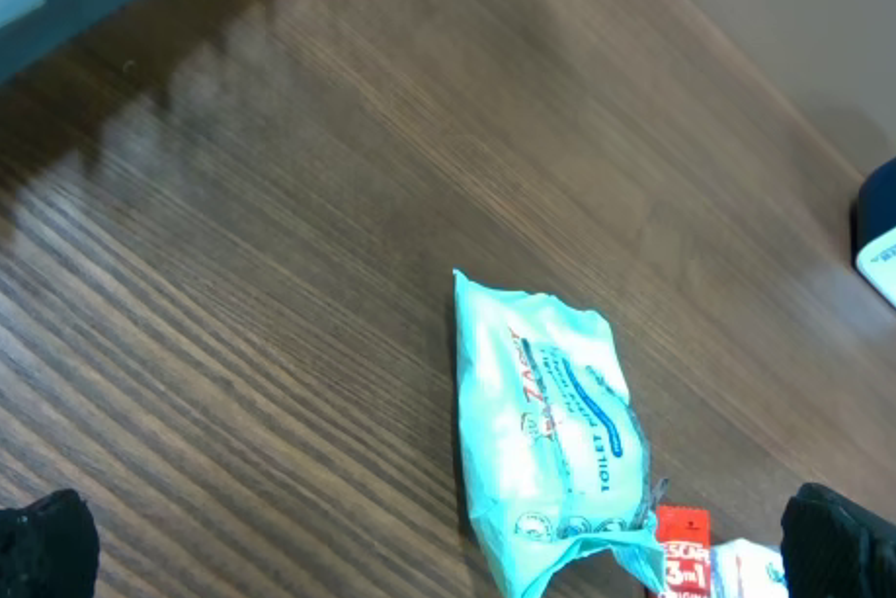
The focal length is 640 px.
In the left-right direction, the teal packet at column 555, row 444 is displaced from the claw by 34 mm right.
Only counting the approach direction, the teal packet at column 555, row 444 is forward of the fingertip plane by 96 mm.
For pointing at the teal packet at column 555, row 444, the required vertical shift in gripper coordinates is down.
